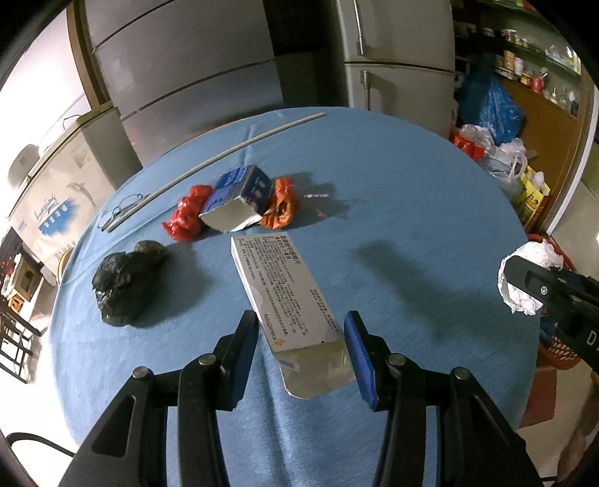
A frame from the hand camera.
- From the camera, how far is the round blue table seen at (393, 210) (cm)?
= 25.0
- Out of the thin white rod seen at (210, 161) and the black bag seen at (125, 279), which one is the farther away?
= thin white rod
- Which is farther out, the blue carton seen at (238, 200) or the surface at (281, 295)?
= blue carton seen at (238, 200)
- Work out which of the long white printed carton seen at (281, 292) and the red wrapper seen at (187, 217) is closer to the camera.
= long white printed carton
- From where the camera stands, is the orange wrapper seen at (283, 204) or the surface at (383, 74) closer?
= orange wrapper seen at (283, 204)
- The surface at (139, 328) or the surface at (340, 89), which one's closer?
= surface at (139, 328)
